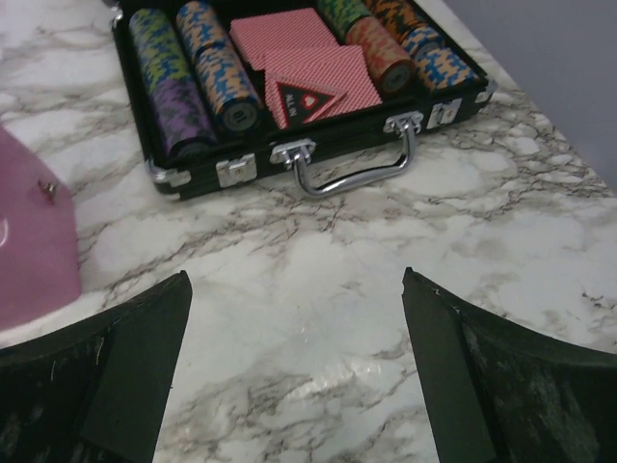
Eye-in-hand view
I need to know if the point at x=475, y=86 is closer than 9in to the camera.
no
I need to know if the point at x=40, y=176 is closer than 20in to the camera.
yes
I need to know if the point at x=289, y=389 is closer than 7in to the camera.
no
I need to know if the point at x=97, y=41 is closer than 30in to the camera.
yes
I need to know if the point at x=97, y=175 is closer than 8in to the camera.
no
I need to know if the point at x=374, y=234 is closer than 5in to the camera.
no
